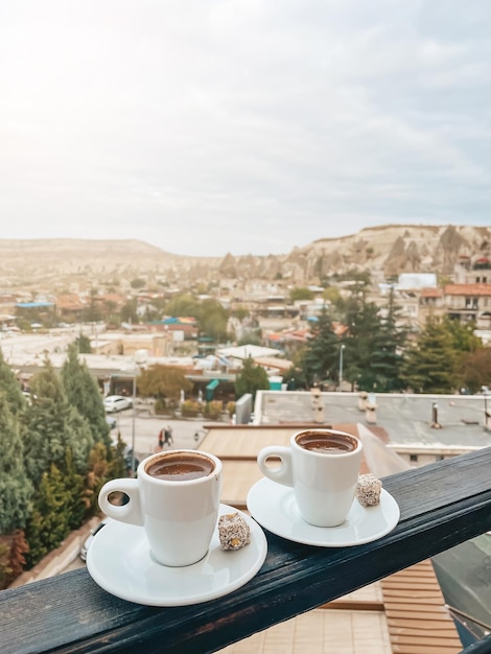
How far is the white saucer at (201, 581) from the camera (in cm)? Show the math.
Edges: (86, 567), (267, 554)
True span ~ 11.2 cm
Apparent span = sqrt((267 - 86)**2 + (567 - 554)**2) = 181 px
Focal length ~ 470 px
Distance from the camera = focal length * true span / apparent span = 470 * 11.2 / 181 = 29.1 cm
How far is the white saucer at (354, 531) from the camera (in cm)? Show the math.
Edges: (246, 506), (399, 520)
True span ~ 11.5 cm
Apparent span = sqrt((399 - 246)**2 + (520 - 506)**2) = 154 px
Distance from the camera = focal length * true span / apparent span = 470 * 11.5 / 154 = 35.1 cm
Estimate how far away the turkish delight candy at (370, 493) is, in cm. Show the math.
Edges: (368, 473), (368, 507)
True span ~ 2.7 cm
Apparent span = 507 - 473 = 34 px
Distance from the camera = focal length * true span / apparent span = 470 * 2.7 / 34 = 37.3 cm
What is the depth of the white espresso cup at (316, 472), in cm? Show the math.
Edges: (257, 463), (361, 463)
True span ~ 7.6 cm
Apparent span = 361 - 257 = 104 px
Distance from the camera = focal length * true span / apparent span = 470 * 7.6 / 104 = 34.3 cm
